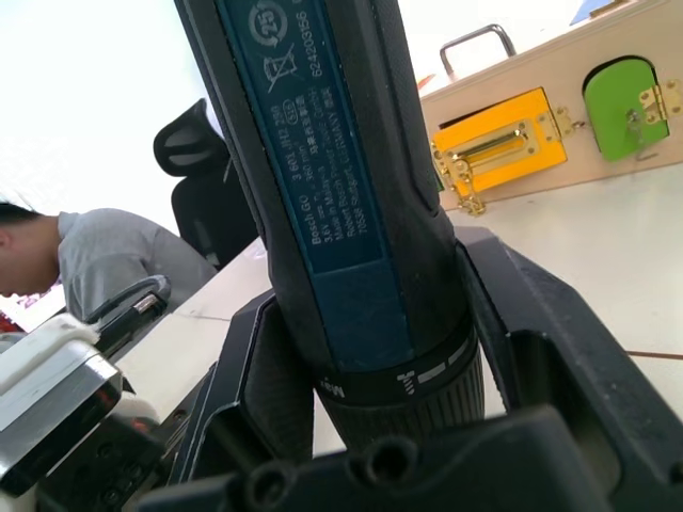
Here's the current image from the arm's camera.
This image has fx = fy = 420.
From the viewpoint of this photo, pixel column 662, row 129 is 26.3 cm away.
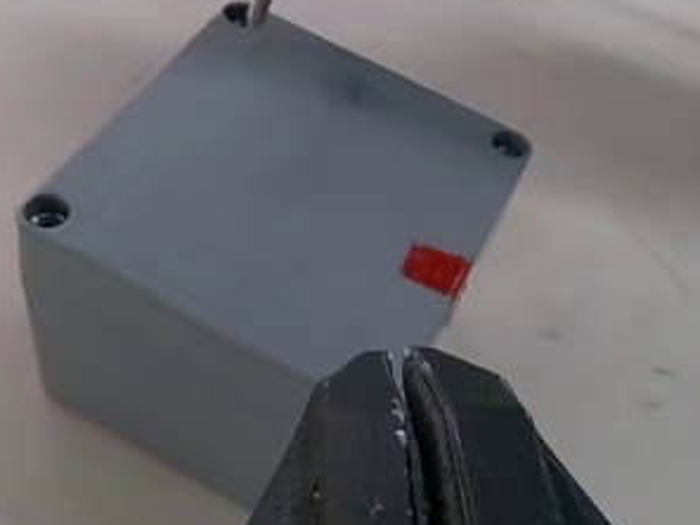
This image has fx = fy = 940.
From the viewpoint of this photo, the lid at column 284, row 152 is 17.2 cm away.
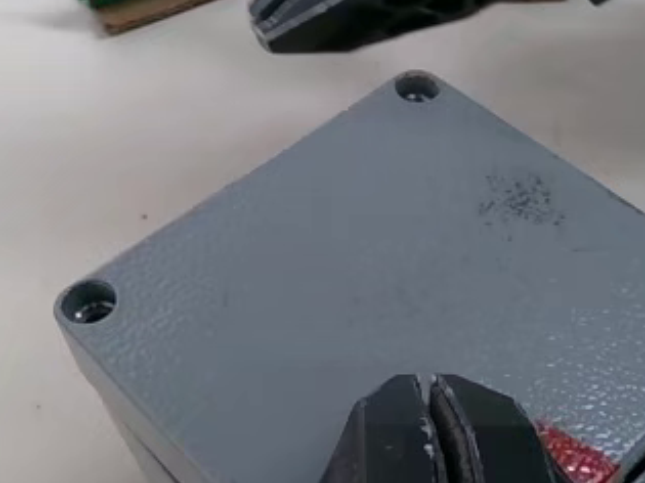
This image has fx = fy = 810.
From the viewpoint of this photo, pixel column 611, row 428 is 10.0 cm away.
